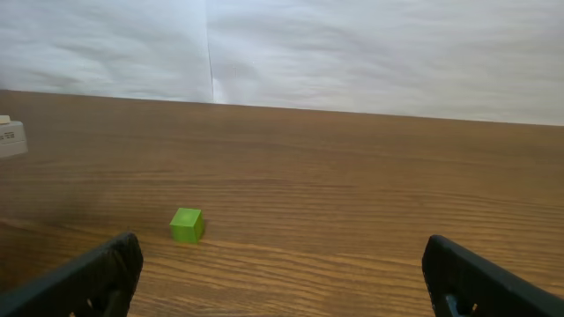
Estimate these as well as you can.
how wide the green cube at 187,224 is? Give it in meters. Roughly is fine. About 0.03 m across.
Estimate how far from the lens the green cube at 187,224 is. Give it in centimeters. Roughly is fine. About 31 cm.
